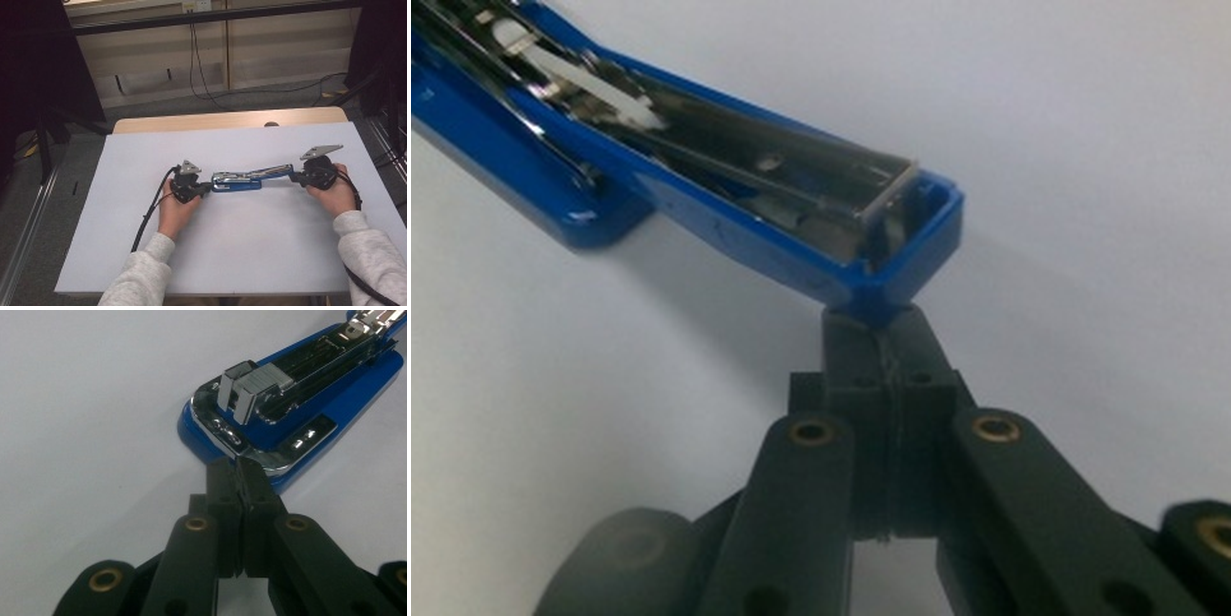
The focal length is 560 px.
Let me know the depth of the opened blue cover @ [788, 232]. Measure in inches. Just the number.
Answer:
3.5
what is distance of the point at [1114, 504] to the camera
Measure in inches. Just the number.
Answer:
4.7
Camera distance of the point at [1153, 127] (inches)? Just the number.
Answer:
6.8
